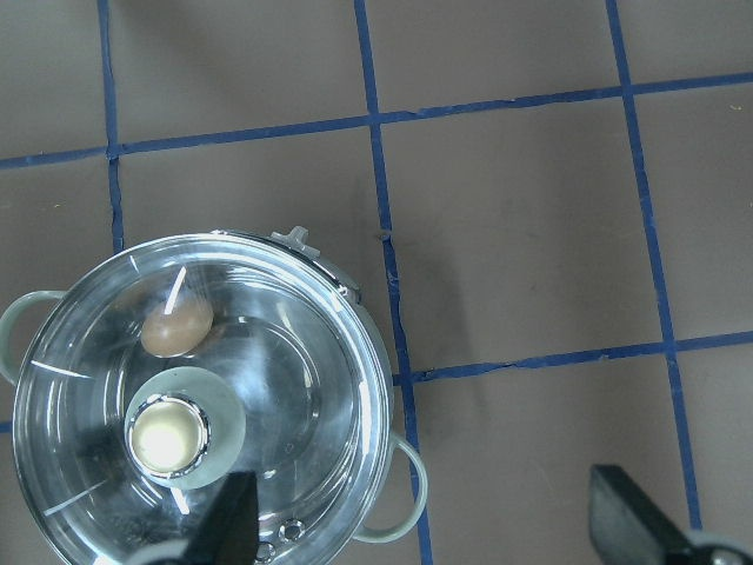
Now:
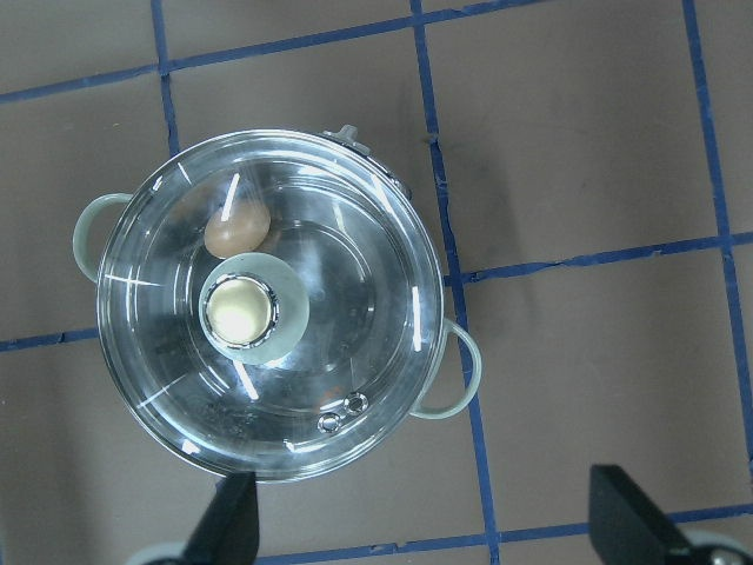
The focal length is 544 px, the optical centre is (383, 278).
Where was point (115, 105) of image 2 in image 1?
[58, 186]
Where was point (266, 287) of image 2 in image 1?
[197, 409]
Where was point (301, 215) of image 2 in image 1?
[247, 311]
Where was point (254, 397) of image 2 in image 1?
[186, 512]
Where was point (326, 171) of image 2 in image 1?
[272, 275]
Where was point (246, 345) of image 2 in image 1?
[174, 473]
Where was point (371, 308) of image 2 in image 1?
[315, 414]
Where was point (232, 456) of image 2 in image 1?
out of view
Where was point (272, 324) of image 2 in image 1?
[204, 448]
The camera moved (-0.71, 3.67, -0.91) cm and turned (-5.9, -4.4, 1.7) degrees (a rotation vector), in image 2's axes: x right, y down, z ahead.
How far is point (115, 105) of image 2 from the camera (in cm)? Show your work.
Match in image 1: (58, 186)
Lens distortion: small
Without the rotation = (58, 186) rotated by (5.9, 4.4, -1.7) degrees = (103, 141)
Shift in y = 141 - 105 = 36 px
Pixels from centre = 141 - 278 = -137 px
Depth = (focal length * move down - pixels from centre * move ahead) / shift = (544 * 3.67 - (-137) * (-0.91)) / 36 = (1996.48 - 124.67) / 36 = 1871.81 / 36 = 52.0 cm
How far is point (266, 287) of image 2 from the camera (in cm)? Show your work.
Match in image 1: (197, 409)
Lens distortion: small
Without the rotation = (197, 409) rotated by (5.9, 4.4, -1.7) degrees = (249, 353)
Shift in y = 353 - 287 = 66 px
Pixels from centre = 353 - 278 = 75 px
Depth = (focal length * move down - pixels from centre * move ahead) / shift = (544 * 3.67 - 75 * (-0.91)) / 66 = (1996.48 - (-68.25)) / 66 = 2064.73 / 66 = 31.3 cm
